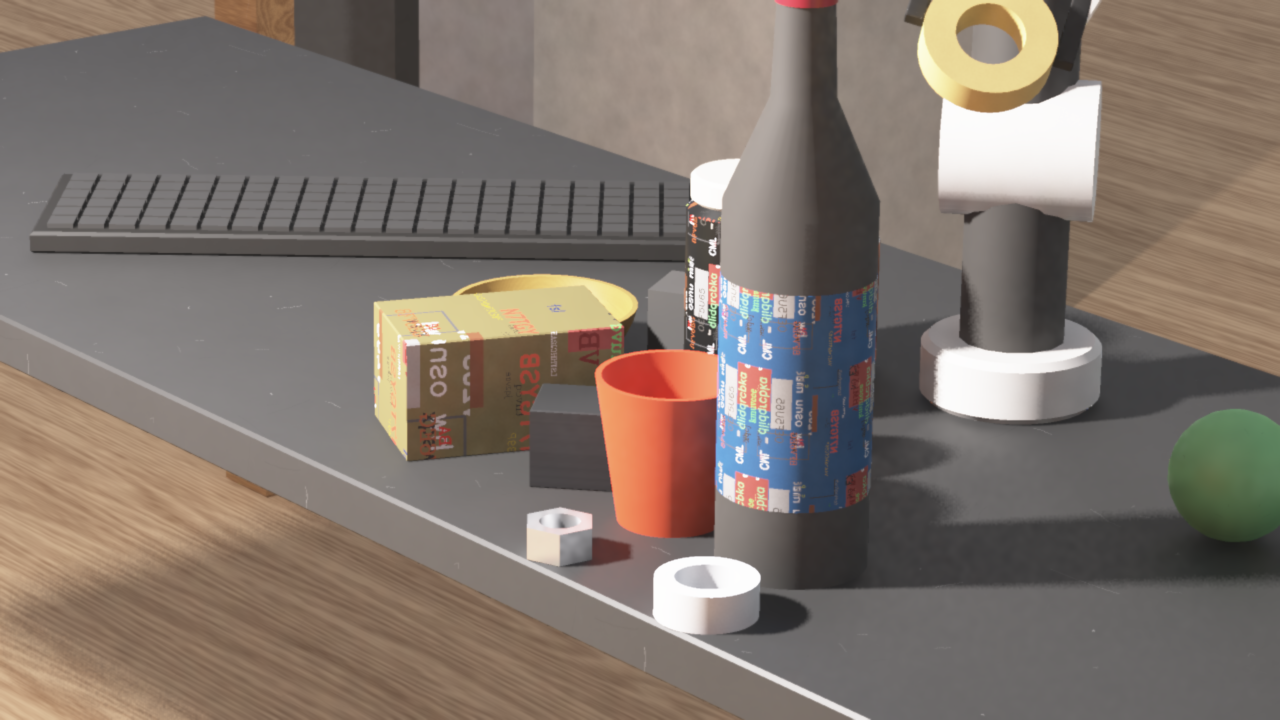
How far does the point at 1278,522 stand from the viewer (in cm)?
188.9

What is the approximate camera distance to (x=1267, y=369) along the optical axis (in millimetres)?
4338

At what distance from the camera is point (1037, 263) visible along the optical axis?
2.057 meters

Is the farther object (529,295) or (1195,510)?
(529,295)

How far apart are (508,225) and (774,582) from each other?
56.8cm

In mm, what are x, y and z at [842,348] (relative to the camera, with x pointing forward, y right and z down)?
(1807, 96, -5)

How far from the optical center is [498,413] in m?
2.007

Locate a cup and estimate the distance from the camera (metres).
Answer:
[661, 440], 1.878 metres

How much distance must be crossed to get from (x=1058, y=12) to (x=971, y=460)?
0.244 metres

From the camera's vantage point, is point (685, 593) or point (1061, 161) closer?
point (685, 593)

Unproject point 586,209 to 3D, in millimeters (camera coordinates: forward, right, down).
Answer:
(2380, -34, -94)

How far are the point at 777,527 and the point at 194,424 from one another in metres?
0.400

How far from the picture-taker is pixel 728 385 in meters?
1.828

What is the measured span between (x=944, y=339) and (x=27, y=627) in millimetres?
1691

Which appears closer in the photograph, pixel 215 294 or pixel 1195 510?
pixel 1195 510

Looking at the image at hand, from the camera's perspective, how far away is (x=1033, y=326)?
2.068m

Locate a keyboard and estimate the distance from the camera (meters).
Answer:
[364,217], 2.358 meters

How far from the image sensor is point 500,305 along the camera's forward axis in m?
2.042

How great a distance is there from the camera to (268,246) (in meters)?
2.332
